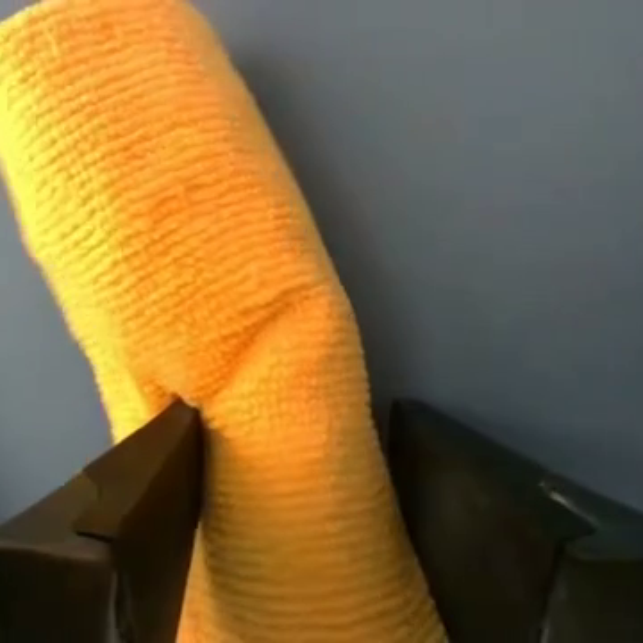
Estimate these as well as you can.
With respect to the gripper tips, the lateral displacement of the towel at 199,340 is 1.7 cm left.
